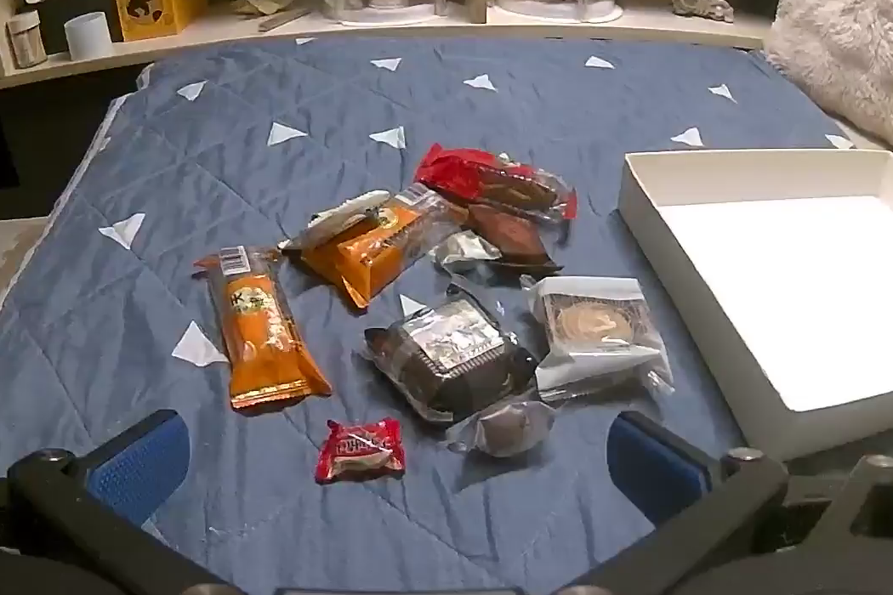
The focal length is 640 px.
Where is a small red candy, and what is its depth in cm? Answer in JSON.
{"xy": [362, 450], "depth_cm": 31.0}
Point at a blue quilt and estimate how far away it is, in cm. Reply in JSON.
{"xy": [247, 125], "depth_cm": 57.9}
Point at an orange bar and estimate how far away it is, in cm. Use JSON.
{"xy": [269, 339], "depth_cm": 35.0}
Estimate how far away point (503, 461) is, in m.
0.313
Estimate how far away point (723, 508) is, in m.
0.075
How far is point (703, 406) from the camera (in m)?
0.339
